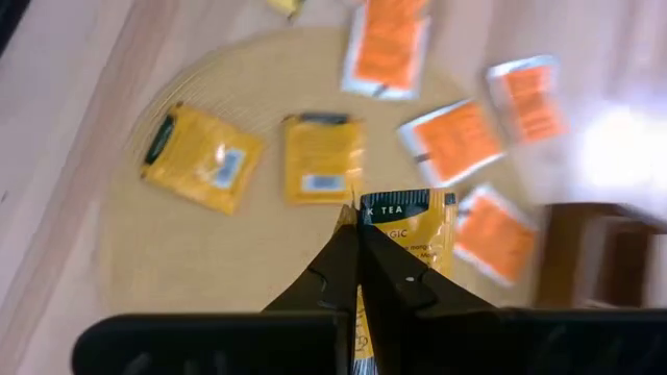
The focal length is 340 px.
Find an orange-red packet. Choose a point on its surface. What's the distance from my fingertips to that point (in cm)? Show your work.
Where the fingertips would meet: at (364, 242), depth ≈ 10.9 cm
Orange-red packet: at (448, 136), depth ≈ 30.6 cm
Forward = object depth − fingertip depth = 30.6 − 10.9 = 19.7 cm
Right of the fingertips ≈ 9.6 cm
Down from the fingertips ≈ -6.2 cm
Straight-line distance = √(forward² + right² + down²) = √(19.7² + 9.6² + (-6.2)²) = 22.8 cm
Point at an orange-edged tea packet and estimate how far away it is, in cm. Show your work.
Location: (392, 21)
Edge pixels: (350, 41), (424, 53)
Apparent size = √((424 − 350)² + (53 − 41)²) = 75 px
Physical size ≈ 7.1 cm
Distance = focal length × physical size ÷ apparent size = 340 × 7.1 ÷ 75 = 32.2 cm
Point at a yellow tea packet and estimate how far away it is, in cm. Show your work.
Location: (202, 155)
Edge pixels: (155, 137), (247, 178)
Apparent size = √((247 − 155)² + (178 − 137)²) = 101 px
Physical size ≈ 7.6 cm
Distance = focal length × physical size ÷ apparent size = 340 × 7.6 ÷ 101 = 25.6 cm
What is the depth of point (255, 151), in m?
0.271
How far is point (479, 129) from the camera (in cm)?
31.4
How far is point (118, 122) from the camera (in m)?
0.254
